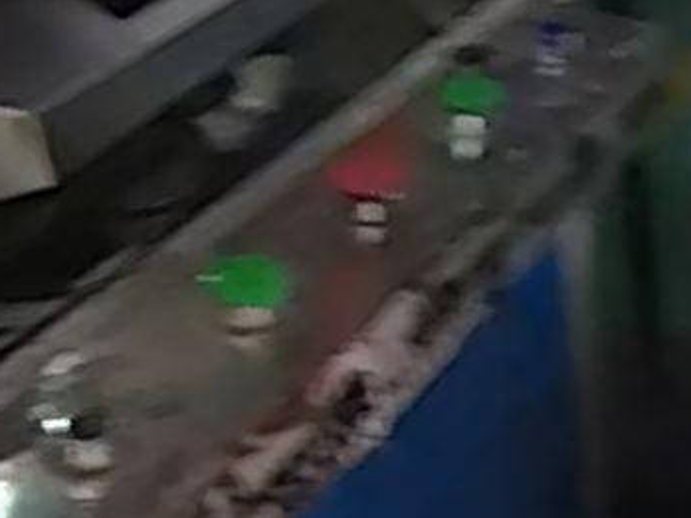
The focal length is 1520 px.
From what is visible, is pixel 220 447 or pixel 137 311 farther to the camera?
pixel 137 311

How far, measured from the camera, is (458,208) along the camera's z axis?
2.736ft

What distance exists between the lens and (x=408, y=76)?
0.97 meters

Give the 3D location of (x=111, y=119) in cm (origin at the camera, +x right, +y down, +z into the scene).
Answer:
(-12.0, -7.1, 79.6)

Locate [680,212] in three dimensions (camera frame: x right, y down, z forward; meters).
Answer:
(0.406, -0.057, 1.834)

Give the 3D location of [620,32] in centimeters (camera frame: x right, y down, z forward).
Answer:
(18.5, -15.2, 102.5)

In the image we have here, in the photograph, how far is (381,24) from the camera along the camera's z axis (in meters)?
1.38

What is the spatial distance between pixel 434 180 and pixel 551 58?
0.584 feet

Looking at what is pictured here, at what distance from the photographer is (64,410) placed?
668 millimetres

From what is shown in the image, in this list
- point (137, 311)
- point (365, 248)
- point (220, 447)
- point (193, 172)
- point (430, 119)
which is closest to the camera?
point (220, 447)

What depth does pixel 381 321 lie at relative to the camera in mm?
743

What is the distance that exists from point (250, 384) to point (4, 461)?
113mm

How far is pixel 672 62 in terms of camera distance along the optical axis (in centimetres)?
102.1

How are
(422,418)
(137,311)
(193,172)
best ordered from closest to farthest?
(137,311) < (422,418) < (193,172)

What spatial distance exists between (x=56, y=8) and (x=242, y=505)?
1.034ft

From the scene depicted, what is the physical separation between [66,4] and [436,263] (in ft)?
0.80

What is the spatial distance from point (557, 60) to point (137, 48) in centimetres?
29.8

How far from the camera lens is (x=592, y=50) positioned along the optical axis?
0.99m

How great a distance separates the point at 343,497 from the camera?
92.2 cm

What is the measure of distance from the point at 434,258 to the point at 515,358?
0.38m

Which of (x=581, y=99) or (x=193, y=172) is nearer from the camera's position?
(x=581, y=99)

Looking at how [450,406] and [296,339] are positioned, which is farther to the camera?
[450,406]

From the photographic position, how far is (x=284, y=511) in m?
0.69
